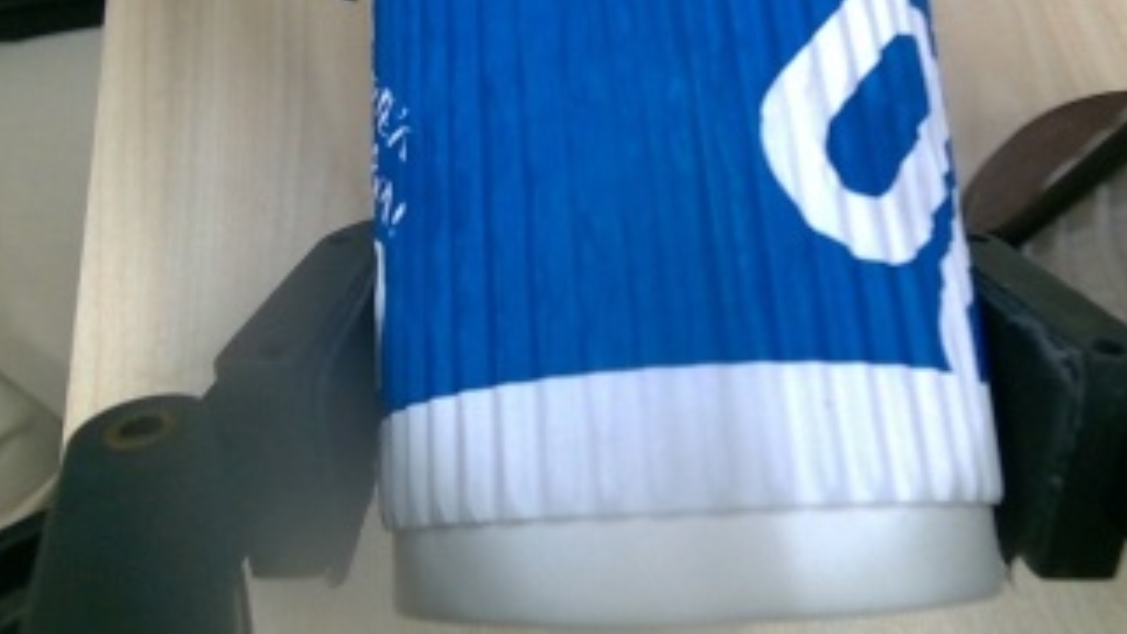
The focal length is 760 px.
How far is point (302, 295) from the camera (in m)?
0.080
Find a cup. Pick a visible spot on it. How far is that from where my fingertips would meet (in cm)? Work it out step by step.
Where the fingertips would meet: pixel (639, 264), depth ≈ 11.2 cm
Cup: pixel (687, 436), depth ≈ 5.8 cm
Ahead = object depth - fingertip depth = 5.8 - 11.2 = -5.4 cm
Right of the fingertips ≈ -0.1 cm
Down from the fingertips ≈ 1.0 cm
Straight-line distance = √(ahead² + right² + down²) = √((-5.4)² + (-0.1)² + 1.0²) = 5.5 cm
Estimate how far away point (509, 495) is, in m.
0.060
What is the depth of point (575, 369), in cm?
6.0
